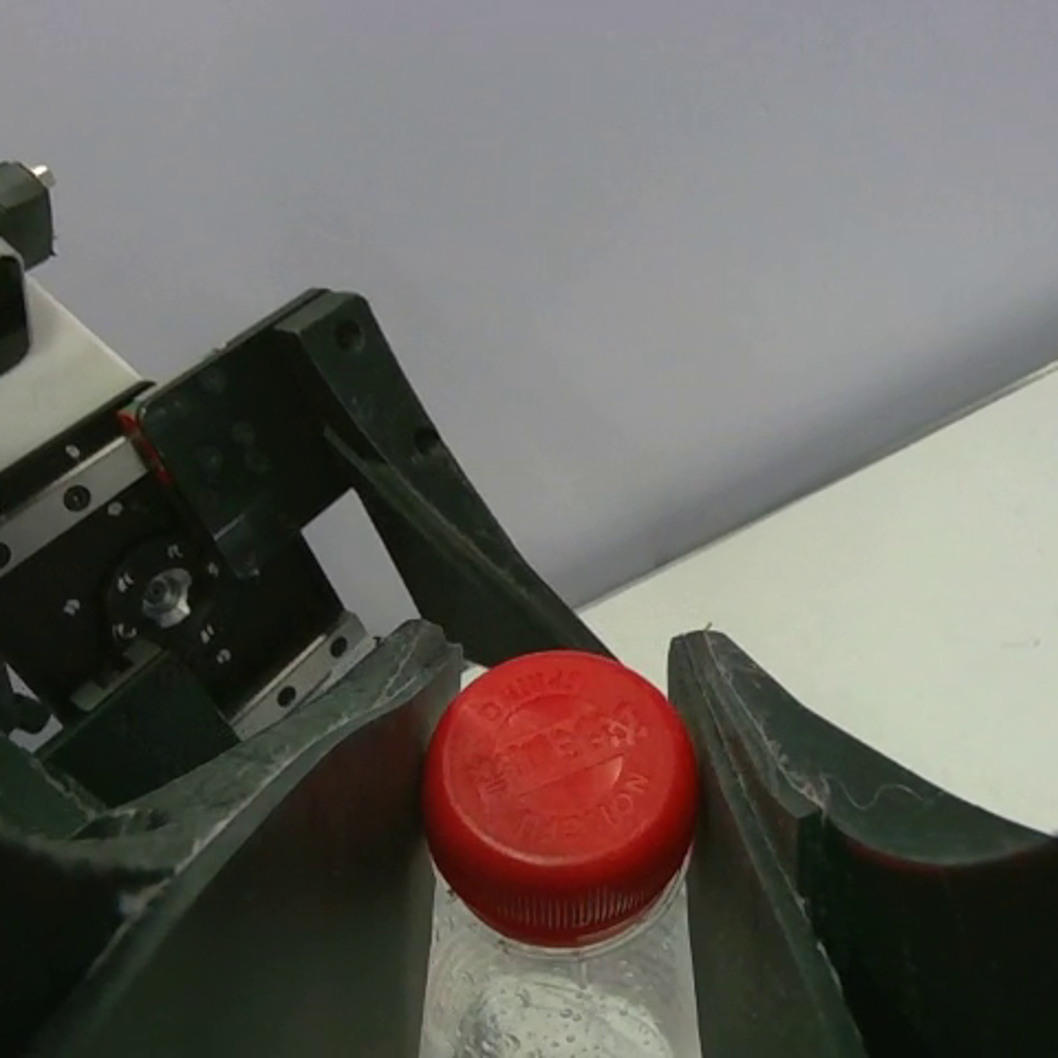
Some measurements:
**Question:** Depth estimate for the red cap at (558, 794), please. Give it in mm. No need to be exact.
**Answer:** 104

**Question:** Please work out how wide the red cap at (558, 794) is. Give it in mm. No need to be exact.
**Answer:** 30

